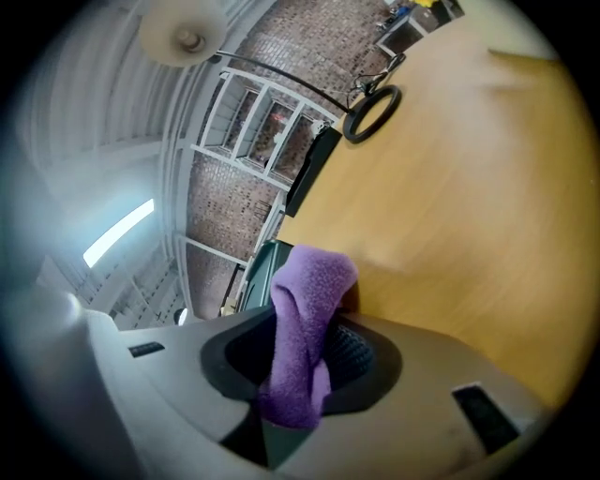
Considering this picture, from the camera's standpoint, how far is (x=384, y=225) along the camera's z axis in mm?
119

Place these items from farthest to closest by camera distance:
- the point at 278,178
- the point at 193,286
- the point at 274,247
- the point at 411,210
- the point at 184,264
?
the point at 193,286, the point at 184,264, the point at 278,178, the point at 274,247, the point at 411,210

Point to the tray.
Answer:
[254, 273]

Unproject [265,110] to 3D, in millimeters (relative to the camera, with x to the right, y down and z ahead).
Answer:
(-481, -1714, 1490)

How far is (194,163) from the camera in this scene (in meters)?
1.973

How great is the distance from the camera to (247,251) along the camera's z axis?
10.443 feet

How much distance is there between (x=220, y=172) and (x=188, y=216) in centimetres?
133.6

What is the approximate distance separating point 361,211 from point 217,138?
2298 millimetres

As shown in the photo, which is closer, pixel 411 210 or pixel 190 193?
pixel 411 210

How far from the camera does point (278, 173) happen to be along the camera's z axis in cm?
215.4

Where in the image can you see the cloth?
(305, 328)

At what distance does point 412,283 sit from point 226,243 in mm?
3450

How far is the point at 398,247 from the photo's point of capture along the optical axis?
0.321ft

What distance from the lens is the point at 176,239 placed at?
8.970ft

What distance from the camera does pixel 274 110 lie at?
1576 millimetres

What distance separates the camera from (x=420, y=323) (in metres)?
0.061

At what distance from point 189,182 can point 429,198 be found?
10.492ft

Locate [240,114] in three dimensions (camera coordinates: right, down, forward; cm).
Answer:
(-89.0, -179.1, 158.2)

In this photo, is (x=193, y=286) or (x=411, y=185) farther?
(x=193, y=286)
